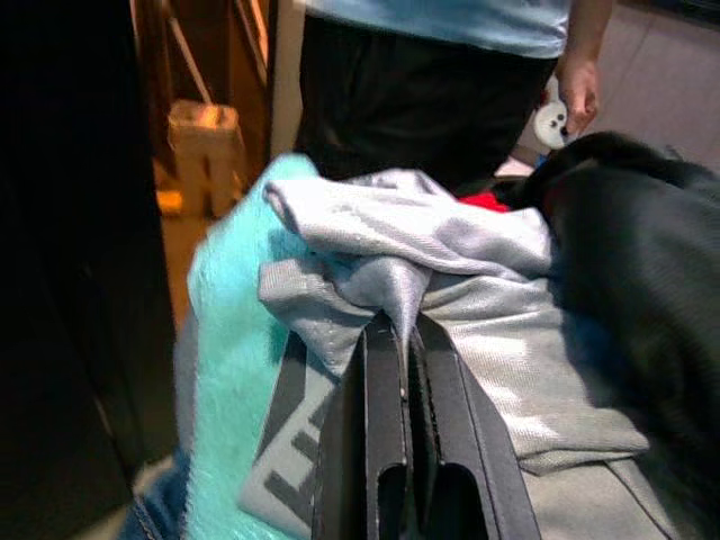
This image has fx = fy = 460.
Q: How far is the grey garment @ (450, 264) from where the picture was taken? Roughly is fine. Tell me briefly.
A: The distance between the lens and the grey garment @ (450, 264) is 5 inches.
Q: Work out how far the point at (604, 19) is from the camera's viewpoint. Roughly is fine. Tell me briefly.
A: In this image, the depth of the point at (604, 19) is roughly 23 inches.
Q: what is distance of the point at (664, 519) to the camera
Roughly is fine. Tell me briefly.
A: The point at (664, 519) lies at roughly 4 inches from the camera.
